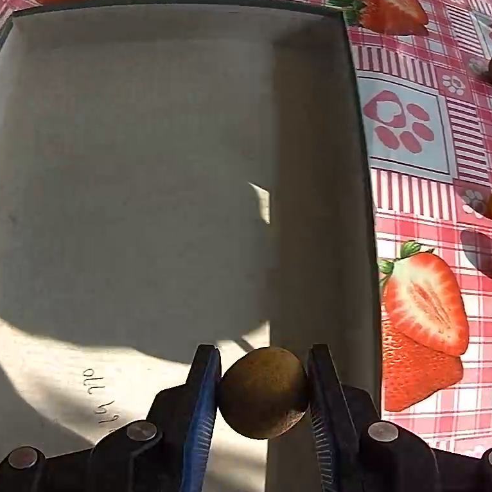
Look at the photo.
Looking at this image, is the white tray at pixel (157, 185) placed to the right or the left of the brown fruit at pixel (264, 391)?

left

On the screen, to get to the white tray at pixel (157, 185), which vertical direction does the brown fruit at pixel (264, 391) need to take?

up

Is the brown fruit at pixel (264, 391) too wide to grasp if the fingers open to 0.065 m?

No

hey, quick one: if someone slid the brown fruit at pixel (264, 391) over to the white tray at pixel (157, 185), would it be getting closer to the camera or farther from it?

farther

